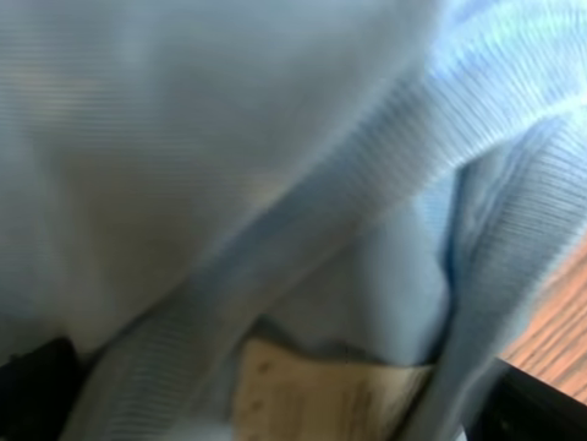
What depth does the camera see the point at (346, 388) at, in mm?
About 90 millimetres.
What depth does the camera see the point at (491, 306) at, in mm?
About 91 millimetres.
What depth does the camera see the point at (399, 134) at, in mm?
About 83 millimetres.
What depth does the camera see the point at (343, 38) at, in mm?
About 79 millimetres.
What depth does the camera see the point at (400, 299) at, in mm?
About 89 millimetres.
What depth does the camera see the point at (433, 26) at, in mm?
About 80 millimetres.
